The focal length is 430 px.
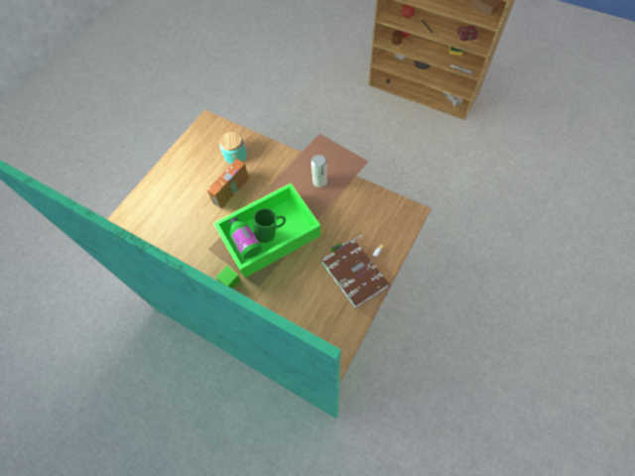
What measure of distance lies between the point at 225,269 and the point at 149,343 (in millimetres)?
935

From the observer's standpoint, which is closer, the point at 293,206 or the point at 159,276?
the point at 159,276

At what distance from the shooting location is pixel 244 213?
1.50 m

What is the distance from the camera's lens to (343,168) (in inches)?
64.54

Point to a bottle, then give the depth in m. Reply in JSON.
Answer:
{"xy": [244, 239], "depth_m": 1.387}

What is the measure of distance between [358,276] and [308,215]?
0.894ft

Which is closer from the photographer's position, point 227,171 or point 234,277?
point 234,277

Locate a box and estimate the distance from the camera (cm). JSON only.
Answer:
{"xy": [228, 183], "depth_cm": 153.2}

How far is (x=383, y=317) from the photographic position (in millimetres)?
2094

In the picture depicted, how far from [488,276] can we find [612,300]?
58.2cm

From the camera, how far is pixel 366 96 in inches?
108.67

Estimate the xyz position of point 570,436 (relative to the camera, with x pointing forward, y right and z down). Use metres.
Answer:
(1.826, 1.065, 0.839)

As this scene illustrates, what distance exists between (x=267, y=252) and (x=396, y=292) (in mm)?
956

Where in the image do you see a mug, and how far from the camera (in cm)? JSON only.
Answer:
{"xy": [266, 220], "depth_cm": 148.5}

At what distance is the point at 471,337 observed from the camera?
2033mm

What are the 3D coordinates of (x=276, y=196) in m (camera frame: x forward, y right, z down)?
(1.524, -0.145, -0.145)

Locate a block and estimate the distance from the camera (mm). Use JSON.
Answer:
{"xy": [228, 278], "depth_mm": 1395}

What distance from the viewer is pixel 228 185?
1.54m

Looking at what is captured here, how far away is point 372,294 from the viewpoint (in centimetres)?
137.4

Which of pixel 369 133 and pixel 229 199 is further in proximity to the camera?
pixel 369 133

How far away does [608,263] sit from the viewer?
7.143 feet
